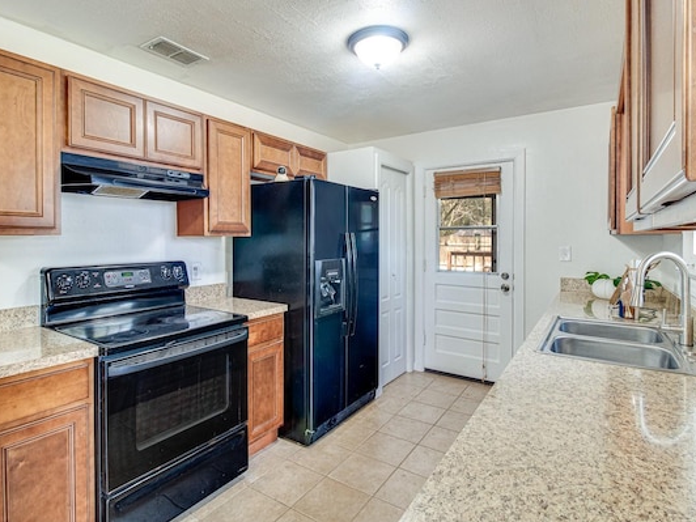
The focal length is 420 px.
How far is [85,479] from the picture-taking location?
169cm

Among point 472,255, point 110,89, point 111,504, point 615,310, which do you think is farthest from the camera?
point 472,255

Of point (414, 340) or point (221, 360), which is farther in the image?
point (414, 340)

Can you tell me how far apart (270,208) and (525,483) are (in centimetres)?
233

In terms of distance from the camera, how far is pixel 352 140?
4428mm

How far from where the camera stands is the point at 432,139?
4015 millimetres

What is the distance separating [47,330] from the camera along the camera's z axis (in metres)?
1.98

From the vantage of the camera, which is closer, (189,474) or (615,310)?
(189,474)

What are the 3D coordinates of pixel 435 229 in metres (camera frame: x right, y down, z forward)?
(0.85, -0.31, 4.10)

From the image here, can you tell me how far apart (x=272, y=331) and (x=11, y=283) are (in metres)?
1.38

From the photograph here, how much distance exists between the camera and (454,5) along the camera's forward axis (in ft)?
6.25

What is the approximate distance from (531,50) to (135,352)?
2589mm

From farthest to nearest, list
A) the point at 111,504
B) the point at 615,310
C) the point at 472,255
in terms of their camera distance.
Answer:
the point at 472,255 → the point at 615,310 → the point at 111,504

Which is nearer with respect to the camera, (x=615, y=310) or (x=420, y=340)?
(x=615, y=310)

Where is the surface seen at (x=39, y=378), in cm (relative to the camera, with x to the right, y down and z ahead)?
(-117, 44, 154)

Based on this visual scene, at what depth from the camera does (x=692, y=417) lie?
1.10 m

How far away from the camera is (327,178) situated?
3687 mm

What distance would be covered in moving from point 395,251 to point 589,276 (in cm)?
156

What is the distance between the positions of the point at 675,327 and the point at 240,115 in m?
3.07

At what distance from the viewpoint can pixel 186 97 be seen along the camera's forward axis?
9.25 feet

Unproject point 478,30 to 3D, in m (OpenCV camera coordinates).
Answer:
(0.66, -1.17, 2.13)

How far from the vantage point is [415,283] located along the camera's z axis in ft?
13.8

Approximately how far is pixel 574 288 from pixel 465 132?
1.65 metres
